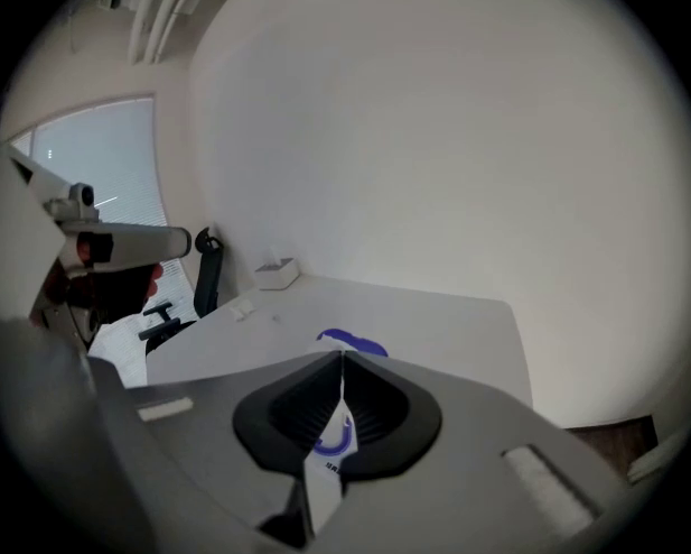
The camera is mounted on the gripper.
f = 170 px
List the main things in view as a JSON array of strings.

["gripper", "robot arm", "white table", "tissue box", "office chair", "window with blinds", "blue object", "white wall", "ceiling pipes"]

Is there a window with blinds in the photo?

Yes, there is.

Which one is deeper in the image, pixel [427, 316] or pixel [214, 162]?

Pixel [214, 162]

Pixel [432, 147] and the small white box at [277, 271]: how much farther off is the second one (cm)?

27.3 cm

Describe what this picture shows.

A wide-angle view past a grey and black gripper shows a white table against a plain wall, with a white tissue box and a blue object on it, and a robot arm, an office chair and a window to the left.

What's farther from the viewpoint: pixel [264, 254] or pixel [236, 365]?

Pixel [264, 254]

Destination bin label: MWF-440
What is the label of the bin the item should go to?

The item should go to the bin labelled MWF-440.

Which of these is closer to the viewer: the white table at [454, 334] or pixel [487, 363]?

Pixel [487, 363]

